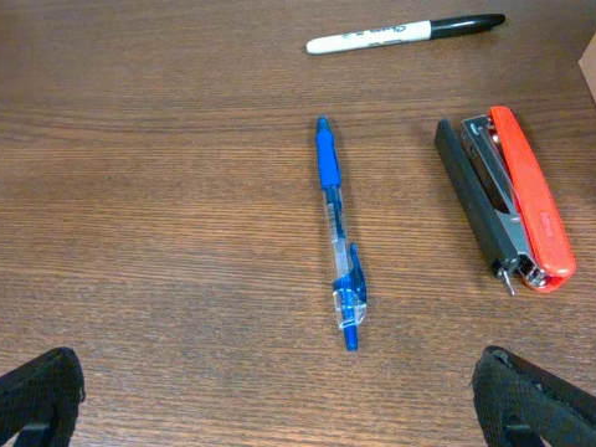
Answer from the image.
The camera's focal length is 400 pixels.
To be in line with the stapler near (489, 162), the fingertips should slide 11 centimetres right.
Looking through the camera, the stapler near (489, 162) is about 21 centimetres away.
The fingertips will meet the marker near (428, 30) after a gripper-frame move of 10 centimetres right, 7 centimetres up and 24 centimetres forward.
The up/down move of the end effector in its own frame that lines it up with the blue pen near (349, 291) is 4 centimetres down.
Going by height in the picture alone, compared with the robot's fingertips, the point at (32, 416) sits lower.
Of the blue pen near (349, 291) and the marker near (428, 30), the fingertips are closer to the blue pen.
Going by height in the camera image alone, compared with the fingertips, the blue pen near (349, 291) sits higher.
